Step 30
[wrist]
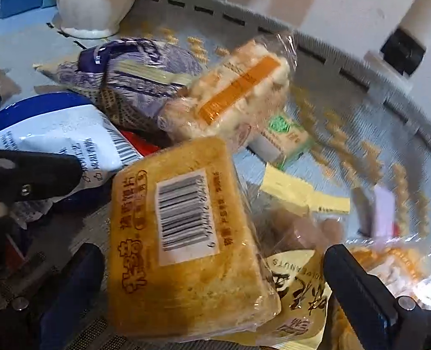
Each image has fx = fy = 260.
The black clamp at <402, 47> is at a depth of 13.4 cm.
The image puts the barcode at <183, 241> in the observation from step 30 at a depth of 8.4 cm.
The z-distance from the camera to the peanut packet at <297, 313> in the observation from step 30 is 9.9 cm.
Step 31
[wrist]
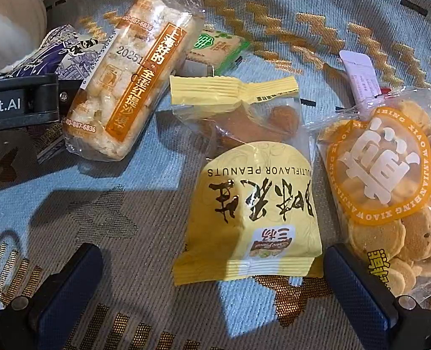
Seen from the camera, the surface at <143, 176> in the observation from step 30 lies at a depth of 10.5 cm.
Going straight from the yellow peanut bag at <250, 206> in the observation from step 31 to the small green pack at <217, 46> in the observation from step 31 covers 11.2 cm.
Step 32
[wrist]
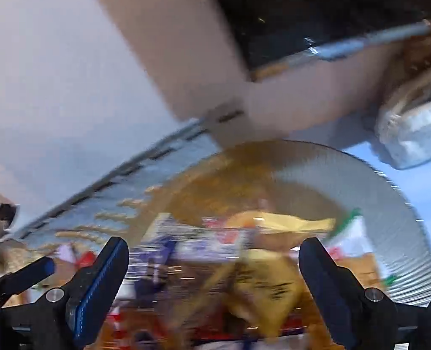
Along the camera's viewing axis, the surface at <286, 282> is 16.8 cm out.
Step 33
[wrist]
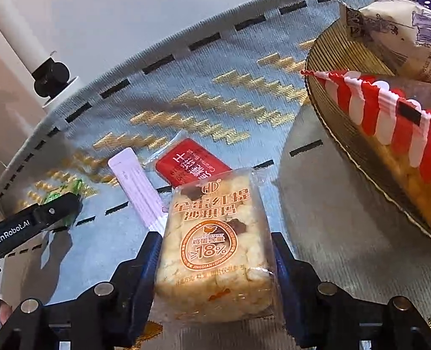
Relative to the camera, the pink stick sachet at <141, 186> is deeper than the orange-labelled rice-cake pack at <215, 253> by 8.8 cm.
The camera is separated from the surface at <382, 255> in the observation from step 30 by 12.0 cm.
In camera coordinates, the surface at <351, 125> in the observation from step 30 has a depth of 17.3 cm.
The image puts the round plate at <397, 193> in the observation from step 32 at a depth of 15.8 cm.
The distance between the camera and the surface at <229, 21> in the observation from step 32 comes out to 12.4 cm.
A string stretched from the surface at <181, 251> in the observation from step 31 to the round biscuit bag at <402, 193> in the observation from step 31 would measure 9.6 cm.
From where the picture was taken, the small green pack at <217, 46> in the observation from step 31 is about 15.2 cm away.
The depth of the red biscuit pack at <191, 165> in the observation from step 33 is 19.3 cm.
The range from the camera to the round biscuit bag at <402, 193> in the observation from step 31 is 8.2 cm.
